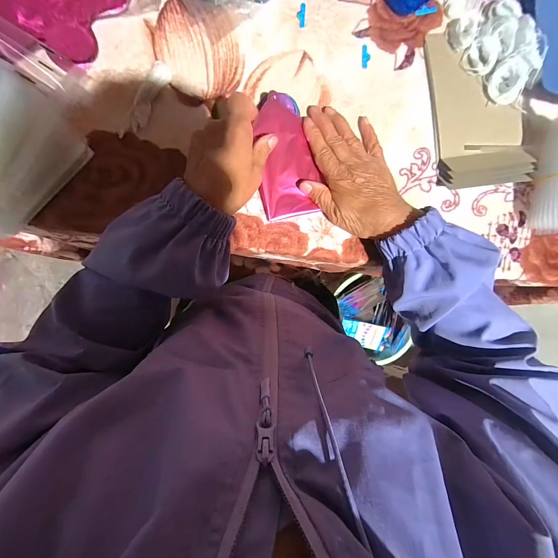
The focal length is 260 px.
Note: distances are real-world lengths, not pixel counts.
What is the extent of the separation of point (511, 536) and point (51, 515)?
22.4 centimetres

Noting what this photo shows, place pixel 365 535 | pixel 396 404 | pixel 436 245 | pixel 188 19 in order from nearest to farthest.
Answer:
1. pixel 365 535
2. pixel 396 404
3. pixel 436 245
4. pixel 188 19

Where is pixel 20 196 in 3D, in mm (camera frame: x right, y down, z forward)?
(-269, -86, 275)

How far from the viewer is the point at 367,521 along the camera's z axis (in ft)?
0.419

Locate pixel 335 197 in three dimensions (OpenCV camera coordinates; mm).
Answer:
(65, -94, 304)

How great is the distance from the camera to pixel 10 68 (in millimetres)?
255

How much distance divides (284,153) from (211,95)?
0.109 metres

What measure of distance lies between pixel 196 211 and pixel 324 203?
0.153m

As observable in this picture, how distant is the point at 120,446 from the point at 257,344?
132 millimetres

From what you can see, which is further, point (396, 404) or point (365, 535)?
point (396, 404)

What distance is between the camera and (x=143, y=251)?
0.220 m

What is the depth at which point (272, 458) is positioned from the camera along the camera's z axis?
14.5 centimetres

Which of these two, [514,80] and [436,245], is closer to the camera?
[436,245]

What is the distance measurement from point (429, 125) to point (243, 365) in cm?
35.9

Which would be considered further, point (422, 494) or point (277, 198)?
point (277, 198)

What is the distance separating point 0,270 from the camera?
41.58 inches

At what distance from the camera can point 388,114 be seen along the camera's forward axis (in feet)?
1.084

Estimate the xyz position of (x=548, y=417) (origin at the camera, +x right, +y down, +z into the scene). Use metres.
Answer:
(0.239, 0.123, 0.235)

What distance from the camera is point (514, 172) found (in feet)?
1.072

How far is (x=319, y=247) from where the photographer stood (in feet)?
1.084

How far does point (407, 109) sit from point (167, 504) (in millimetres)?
432

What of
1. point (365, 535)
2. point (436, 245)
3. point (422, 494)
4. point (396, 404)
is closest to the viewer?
point (365, 535)

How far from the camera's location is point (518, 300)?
0.559 metres
